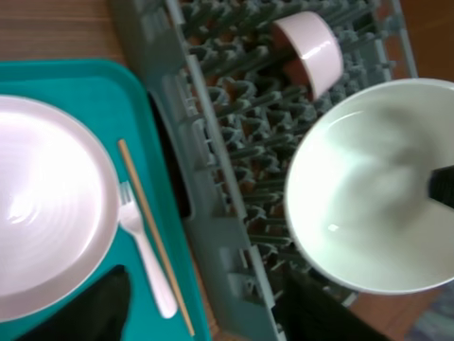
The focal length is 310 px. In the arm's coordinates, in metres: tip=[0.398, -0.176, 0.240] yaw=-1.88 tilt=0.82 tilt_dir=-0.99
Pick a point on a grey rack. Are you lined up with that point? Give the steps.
Grey rack: pixel (231, 134)
Going straight down, the gripper lands at: (66, 235)
Error right in the picture ≈ 0.182 m
Error up in the picture ≈ 0.124 m
Picture right, in the arm's axes = (cos(yaw), sin(yaw)) = (cos(-1.88), sin(-1.88)) = (-0.304, -0.953)
Picture up, in the arm's axes = (-sin(yaw), cos(yaw)) = (0.953, -0.304)
Move = error right × picture right + error up × picture up = 0.182 × (-0.304, -0.953) + 0.124 × (0.953, -0.304) = (0.063, -0.211) m
New position = tip + move = (0.398, -0.176) + (0.063, -0.211) = (0.461, -0.387) m
Distance to move = √(0.063² + (-0.211)²) = 0.220 m
Lined up (within 0.02 m)? 0.220 ≥ 0.02, so no
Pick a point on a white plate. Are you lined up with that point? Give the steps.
White plate: pixel (12, 189)
Going straight down, the gripper lands at: (66, 235)
Error right in the picture ≈ -0.048 m
Error up in the picture ≈ 0.040 m
Picture right, in the arm's axes = (cos(yaw), sin(yaw)) = (cos(-1.88), sin(-1.88)) = (-0.304, -0.953)
Picture up, in the arm's axes = (-sin(yaw), cos(yaw)) = (0.953, -0.304)
Move = error right × picture right + error up × picture up = -0.048 × (-0.304, -0.953) + 0.040 × (0.953, -0.304) = (0.053, 0.034) m
New position = tip + move = (0.398, -0.176) + (0.053, 0.034) = (0.451, -0.142) m
Distance to move = √(0.053² + 0.034²) = 0.063 m
Lined up (within 0.02 m)? 0.063 ≥ 0.02, so no
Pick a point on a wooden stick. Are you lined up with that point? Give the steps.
Wooden stick: pixel (122, 143)
Going straight down, the gripper lands at: (66, 235)
Error right in the picture ≈ 0.049 m
Error up in the picture ≈ 0.096 m
Picture right, in the arm's axes = (cos(yaw), sin(yaw)) = (cos(-1.88), sin(-1.88)) = (-0.304, -0.953)
Picture up, in the arm's axes = (-sin(yaw), cos(yaw)) = (0.953, -0.304)
Move = error right × picture right + error up × picture up = 0.049 × (-0.304, -0.953) + 0.096 × (0.953, -0.304) = (0.077, -0.076) m
New position = tip + move = (0.398, -0.176) + (0.077, -0.076) = (0.475, -0.252) m
Distance to move = √(0.077² + (-0.076)²) = 0.108 m
Lined up (within 0.02 m)? 0.108 ≥ 0.02, so no
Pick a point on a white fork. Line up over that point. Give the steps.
White fork: pixel (130, 217)
Going straight down, the gripper lands at: (66, 235)
Error right in the picture ≈ 0.062 m
Error up in the picture ≈ 0.018 m
Picture right, in the arm's axes = (cos(yaw), sin(yaw)) = (cos(-1.88), sin(-1.88)) = (-0.304, -0.953)
Picture up, in the arm's axes = (-sin(yaw), cos(yaw)) = (0.953, -0.304)
Move = error right × picture right + error up × picture up = 0.062 × (-0.304, -0.953) + 0.018 × (0.953, -0.304) = (-0.002, -0.065) m
New position = tip + move = (0.398, -0.176) + (-0.002, -0.065) = (0.396, -0.241) m
Distance to move = √((-0.002)² + (-0.065)²) = 0.065 m
Lined up already (within 0.02 m)? 0.065 ≥ 0.02, so no
